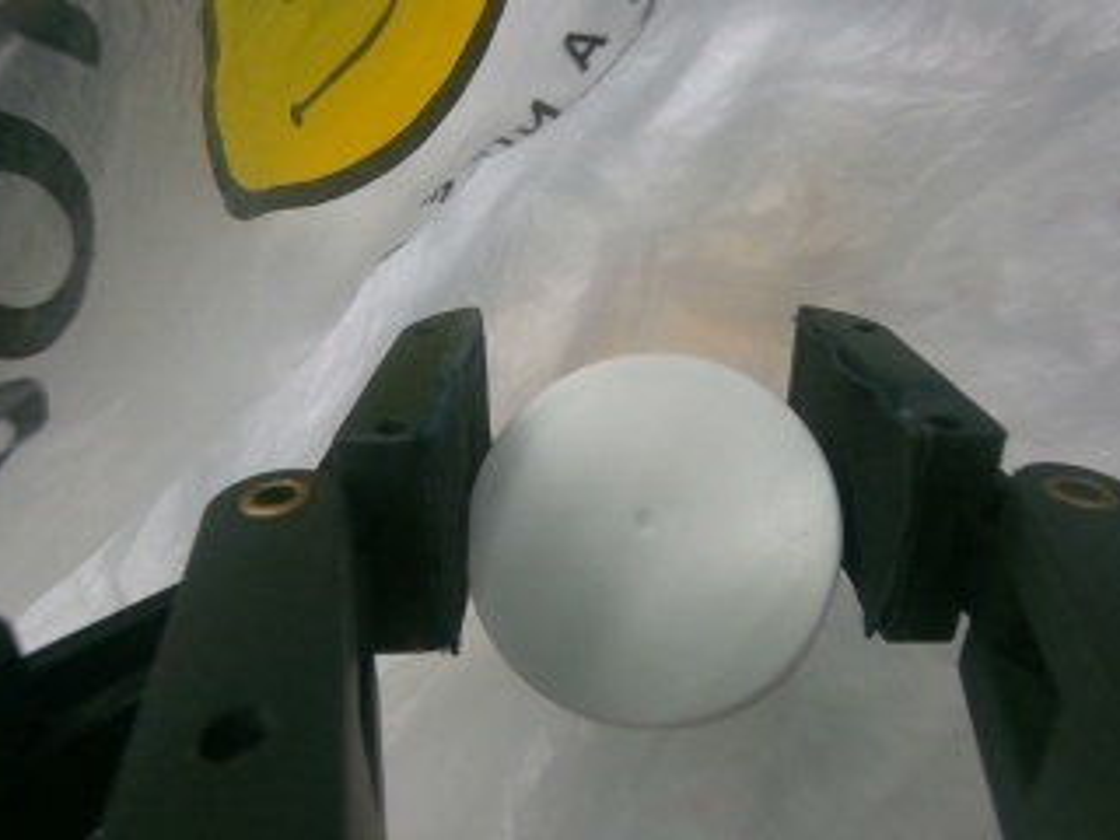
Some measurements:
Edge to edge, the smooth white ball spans 5 cm.
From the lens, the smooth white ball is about 9 cm away.
